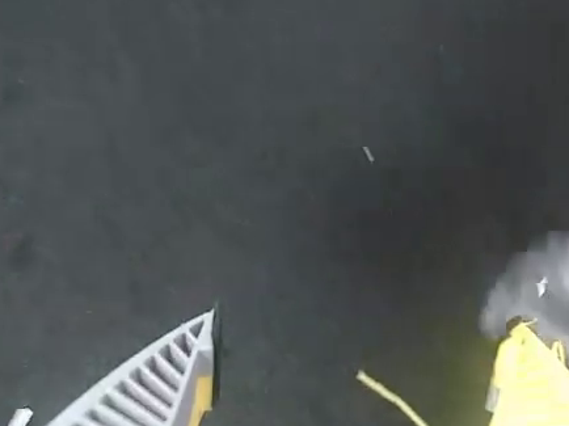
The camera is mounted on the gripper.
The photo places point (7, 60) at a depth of 23.6 centimeters.
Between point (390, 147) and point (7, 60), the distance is 15.2 centimeters.
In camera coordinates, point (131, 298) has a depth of 21.4 centimeters.
